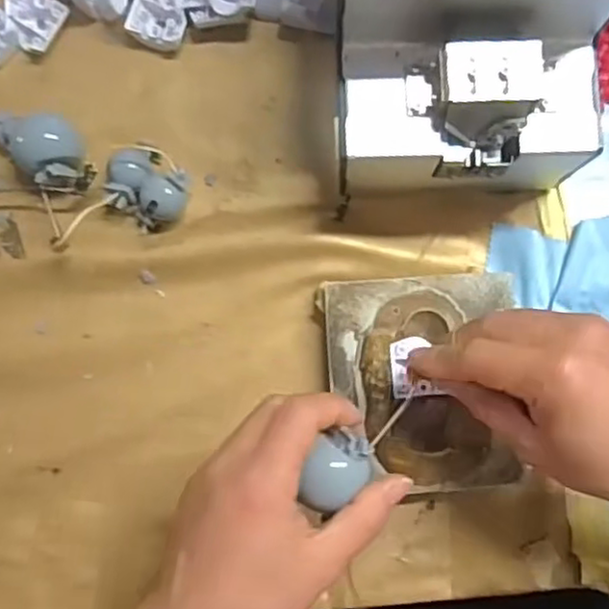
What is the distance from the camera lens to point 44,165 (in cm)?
39.2

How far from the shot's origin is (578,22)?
1.061 feet

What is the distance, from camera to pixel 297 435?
290 mm

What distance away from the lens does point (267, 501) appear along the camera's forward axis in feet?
0.93

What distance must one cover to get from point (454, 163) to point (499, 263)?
86mm

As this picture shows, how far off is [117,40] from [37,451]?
9.60 inches

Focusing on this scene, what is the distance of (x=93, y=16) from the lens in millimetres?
428

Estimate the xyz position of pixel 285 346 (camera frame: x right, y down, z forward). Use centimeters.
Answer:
(-0.9, 2.4, 40.2)

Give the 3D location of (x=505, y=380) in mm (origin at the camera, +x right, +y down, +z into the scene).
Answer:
(82, 31, 273)

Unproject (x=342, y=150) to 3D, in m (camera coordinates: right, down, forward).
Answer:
(0.020, -0.073, 0.331)

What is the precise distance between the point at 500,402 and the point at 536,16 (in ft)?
0.59

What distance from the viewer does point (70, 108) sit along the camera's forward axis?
42.8 centimetres

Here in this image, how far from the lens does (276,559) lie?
28.0 cm

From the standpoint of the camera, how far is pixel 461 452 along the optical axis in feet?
1.21

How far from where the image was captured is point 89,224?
408 mm
